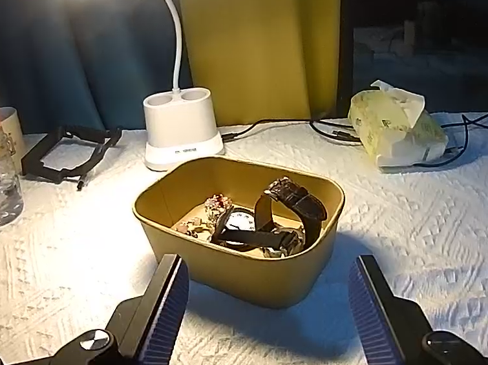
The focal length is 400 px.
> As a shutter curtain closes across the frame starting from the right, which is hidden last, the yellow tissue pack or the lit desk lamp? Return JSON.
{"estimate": "the lit desk lamp"}
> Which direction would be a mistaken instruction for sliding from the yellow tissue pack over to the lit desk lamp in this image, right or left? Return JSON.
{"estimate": "right"}
